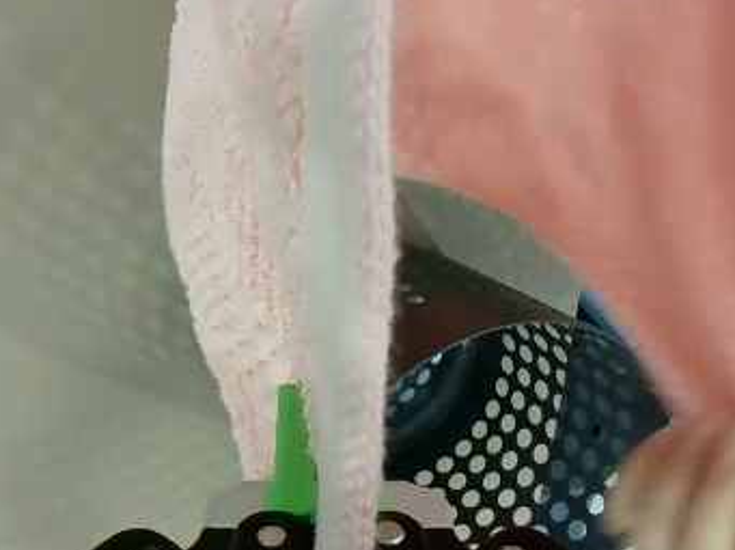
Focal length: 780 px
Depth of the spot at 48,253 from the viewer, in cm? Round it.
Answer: 48
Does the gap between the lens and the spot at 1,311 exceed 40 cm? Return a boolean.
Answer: True
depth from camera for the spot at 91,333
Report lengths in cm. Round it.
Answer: 51
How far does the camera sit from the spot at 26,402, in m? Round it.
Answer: 0.52
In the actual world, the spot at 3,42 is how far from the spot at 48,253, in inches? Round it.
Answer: 6
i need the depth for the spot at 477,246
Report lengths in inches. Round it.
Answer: 23
